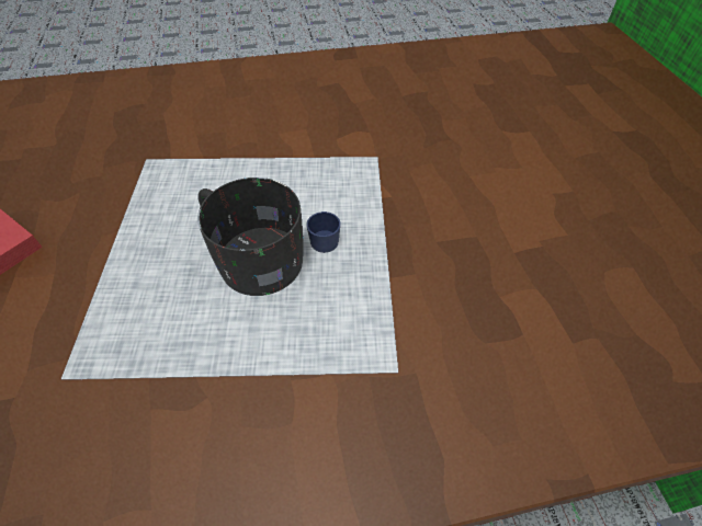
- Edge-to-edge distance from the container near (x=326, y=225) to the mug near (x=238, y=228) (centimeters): 0.8
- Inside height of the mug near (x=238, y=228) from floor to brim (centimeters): 7.2
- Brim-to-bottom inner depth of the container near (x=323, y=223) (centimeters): 2.7
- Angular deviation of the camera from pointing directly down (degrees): 38
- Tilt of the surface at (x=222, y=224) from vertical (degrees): 3
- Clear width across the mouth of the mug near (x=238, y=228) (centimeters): 9.6
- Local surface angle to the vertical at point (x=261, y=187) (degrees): 1
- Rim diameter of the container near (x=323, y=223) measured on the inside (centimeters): 3.4
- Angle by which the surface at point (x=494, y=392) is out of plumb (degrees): 90
